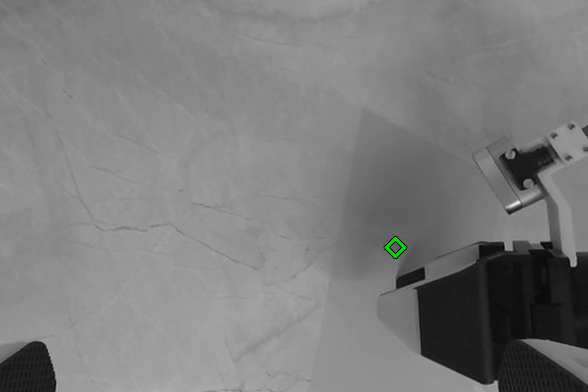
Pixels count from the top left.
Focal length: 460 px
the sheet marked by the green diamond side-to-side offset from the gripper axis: right: 8.9 cm
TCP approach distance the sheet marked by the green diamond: 21.1 cm
